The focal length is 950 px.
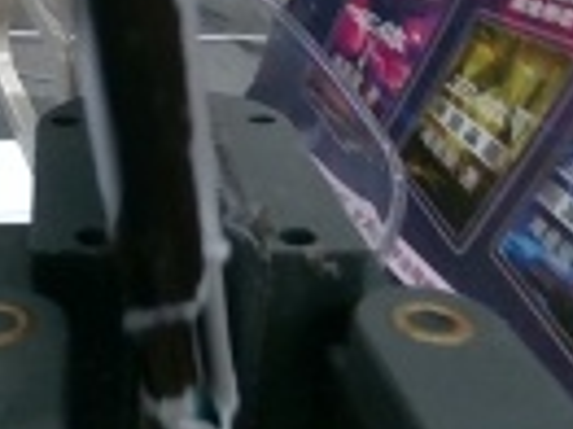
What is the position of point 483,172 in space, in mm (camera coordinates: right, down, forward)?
(57, -13, 305)

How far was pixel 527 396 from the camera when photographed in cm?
7.0

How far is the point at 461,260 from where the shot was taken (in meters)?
0.310

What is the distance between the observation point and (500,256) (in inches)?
11.83

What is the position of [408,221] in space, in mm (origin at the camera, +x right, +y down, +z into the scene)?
(38, 1, 324)

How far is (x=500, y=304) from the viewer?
0.983ft

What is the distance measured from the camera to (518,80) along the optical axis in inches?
11.64

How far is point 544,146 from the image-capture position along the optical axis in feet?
0.952

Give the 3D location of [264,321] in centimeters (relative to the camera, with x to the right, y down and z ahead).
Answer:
(-0.2, 0.9, 8.3)

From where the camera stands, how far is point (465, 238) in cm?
30.8

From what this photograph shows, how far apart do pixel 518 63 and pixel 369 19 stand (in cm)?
5.8

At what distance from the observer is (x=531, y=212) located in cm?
29.3

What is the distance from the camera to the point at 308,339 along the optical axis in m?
0.084
